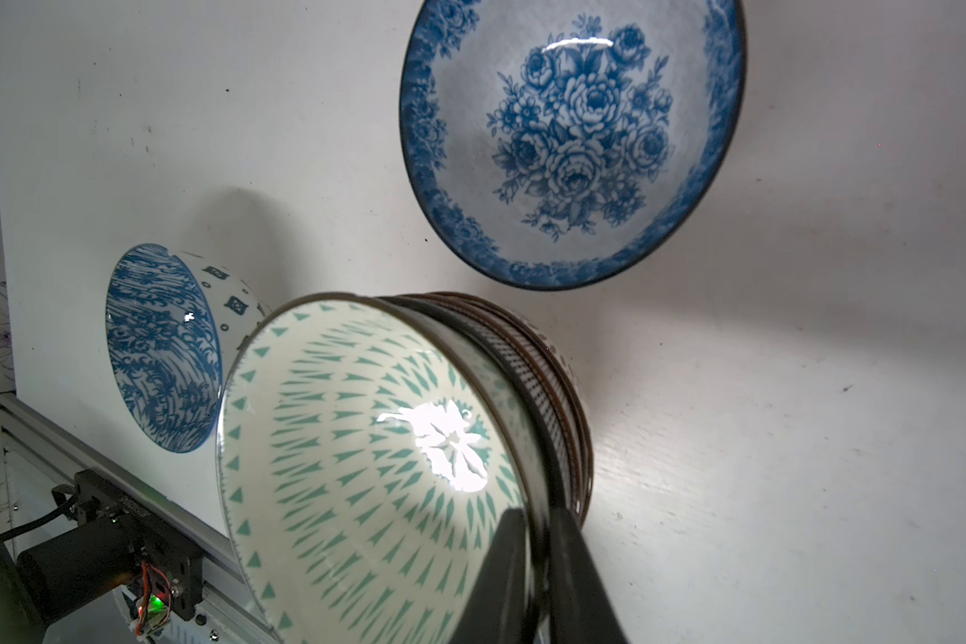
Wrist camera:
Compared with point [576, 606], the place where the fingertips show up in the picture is higher.
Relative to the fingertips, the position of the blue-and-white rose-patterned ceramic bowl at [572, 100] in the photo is higher.
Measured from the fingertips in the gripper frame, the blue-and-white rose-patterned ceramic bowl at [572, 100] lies 1.7 centimeters right, 9.2 centimeters up and 12.1 centimeters forward.
